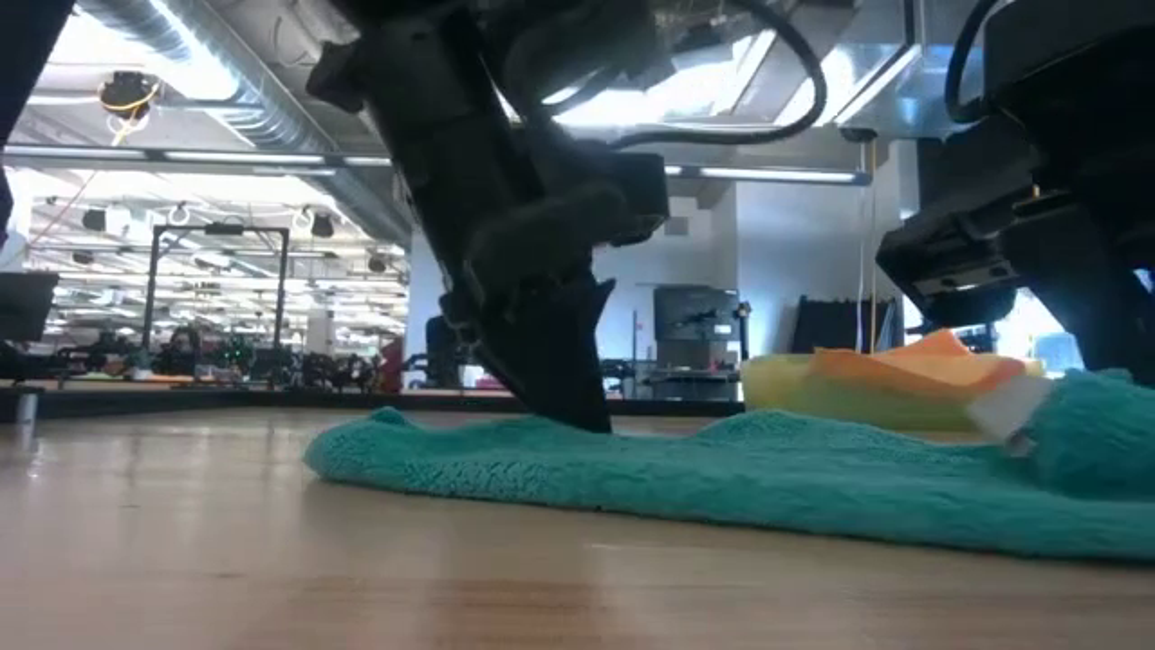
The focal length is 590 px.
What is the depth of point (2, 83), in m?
0.36
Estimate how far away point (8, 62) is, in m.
0.36
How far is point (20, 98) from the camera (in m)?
0.38
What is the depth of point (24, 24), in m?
0.36
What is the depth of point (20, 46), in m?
0.36
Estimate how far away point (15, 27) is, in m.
0.36
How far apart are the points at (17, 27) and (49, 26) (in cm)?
1.7
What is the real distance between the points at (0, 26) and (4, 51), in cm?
1.4
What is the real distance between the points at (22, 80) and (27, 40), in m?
0.03
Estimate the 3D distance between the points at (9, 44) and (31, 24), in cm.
1.8
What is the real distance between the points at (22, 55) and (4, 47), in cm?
0.9
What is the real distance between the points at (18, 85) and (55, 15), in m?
0.05
